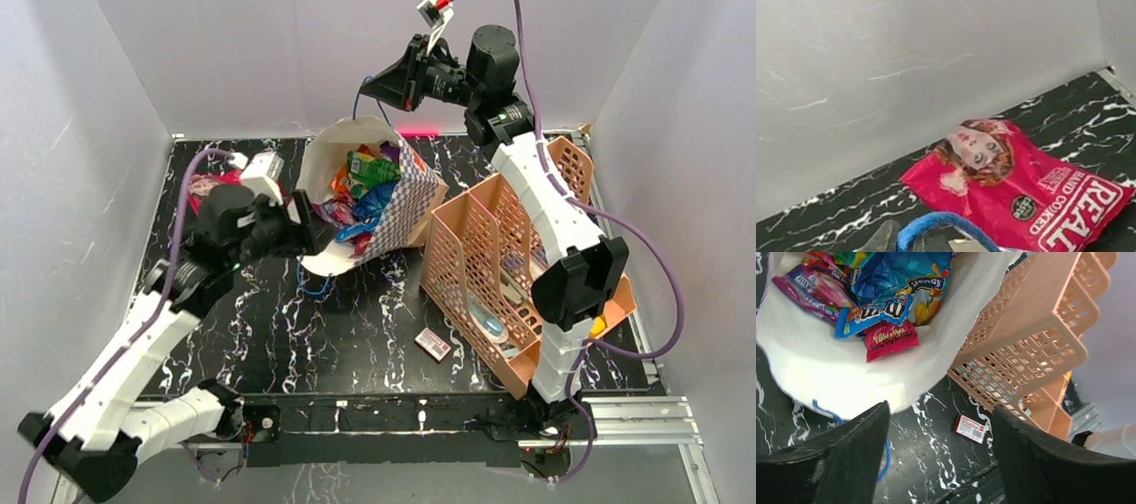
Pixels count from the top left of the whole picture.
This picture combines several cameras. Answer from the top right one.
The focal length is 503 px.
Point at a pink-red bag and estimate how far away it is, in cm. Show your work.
Pixel: (1029, 192)
Opposite edges: (935, 146), (1099, 233)
Apparent size = √((1099 - 935)² + (233 - 146)²) = 186 px
Real size ≈ 22.9 cm
Depth = focal length · real size / apparent size = 503 · 22.9 / 186 = 61.9 cm
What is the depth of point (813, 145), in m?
0.81
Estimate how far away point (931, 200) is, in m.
0.63
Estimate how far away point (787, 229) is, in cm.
80.2
